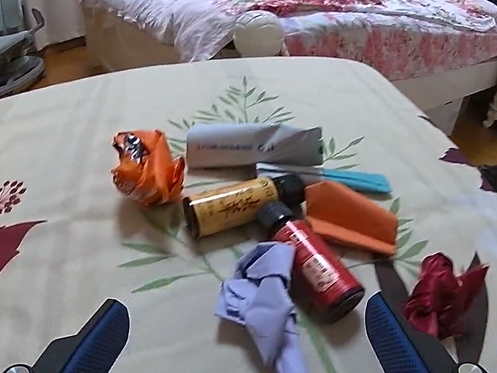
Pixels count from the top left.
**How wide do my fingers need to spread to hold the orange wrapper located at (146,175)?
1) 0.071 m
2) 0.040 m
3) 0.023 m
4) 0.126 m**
2

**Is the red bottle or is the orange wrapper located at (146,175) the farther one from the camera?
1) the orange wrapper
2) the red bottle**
1

